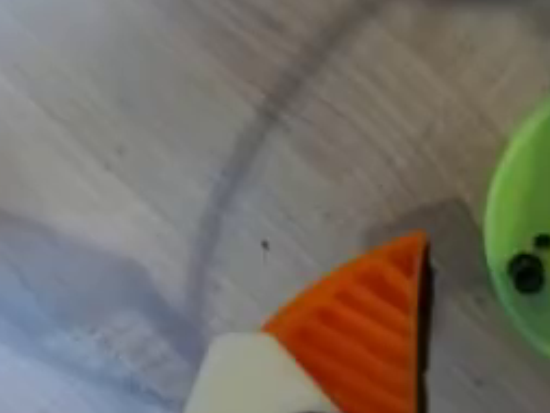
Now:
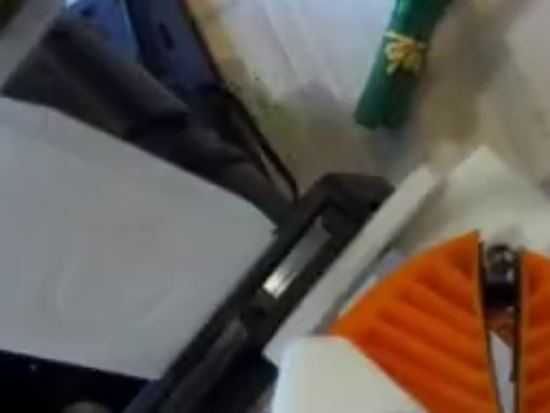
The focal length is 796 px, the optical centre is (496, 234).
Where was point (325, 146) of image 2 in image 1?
out of view
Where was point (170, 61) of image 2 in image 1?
out of view
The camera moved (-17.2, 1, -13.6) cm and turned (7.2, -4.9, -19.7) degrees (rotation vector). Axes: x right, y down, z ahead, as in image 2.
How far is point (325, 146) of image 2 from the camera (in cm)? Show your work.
Match in image 1: out of view, so can't triangulate
Estimated depth ≈ 42.8 cm
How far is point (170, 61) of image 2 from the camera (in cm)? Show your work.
Match in image 1: out of view, so can't triangulate
Estimated depth ≈ 43.3 cm
